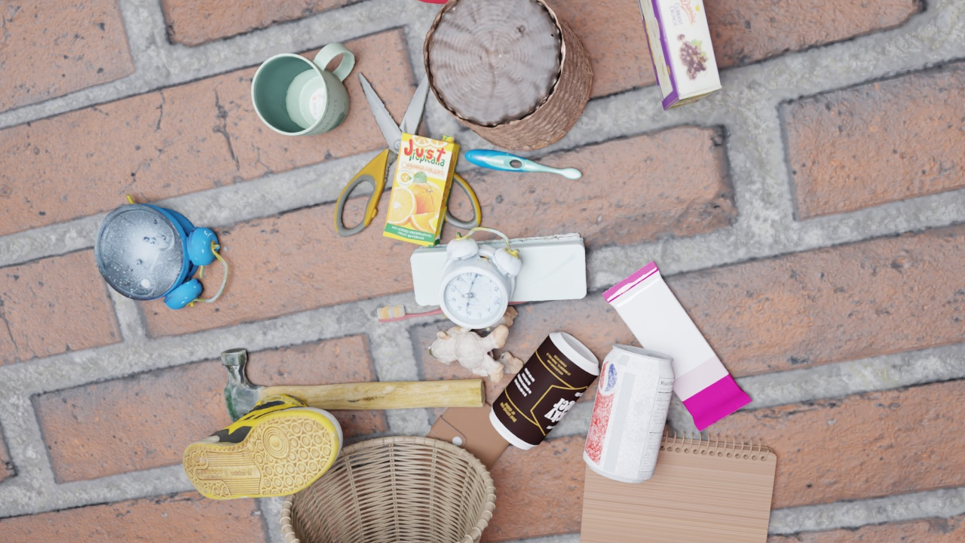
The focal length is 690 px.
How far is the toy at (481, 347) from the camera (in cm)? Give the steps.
Edges: (428, 349), (514, 319)
Actual span ≈ 10.6 cm
Apparent span = sqrt((514 - 428)^2 + (349 - 319)^2) = 91 px
Distance = focal length * actual span / apparent span = 690 * 10.6 / 91 = 80.4 cm
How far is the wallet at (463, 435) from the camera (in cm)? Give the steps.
Edges: (444, 411), (508, 446)
Actual span ≈ 8.9 cm
Apparent span = sqrt((508 - 444)^2 + (446 - 411)^2) = 73 px
Distance = focal length * actual span / apparent span = 690 * 8.9 / 73 = 84.1 cm
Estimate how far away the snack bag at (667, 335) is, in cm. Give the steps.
Edges: (628, 276), (726, 416)
Actual span ≈ 19.5 cm
Apparent span = sqrt((726 - 628)^2 + (416 - 276)^2) = 171 px
Distance = focal length * actual span / apparent span = 690 * 19.5 / 171 = 78.7 cm
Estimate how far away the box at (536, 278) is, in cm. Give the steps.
Edges: (412, 279), (586, 264)
Actual span ≈ 20.0 cm
Apparent span = sqrt((586 - 412)^2 + (279 - 264)^2) = 175 px
Distance = focal length * actual span / apparent span = 690 * 20.0 / 175 = 78.9 cm
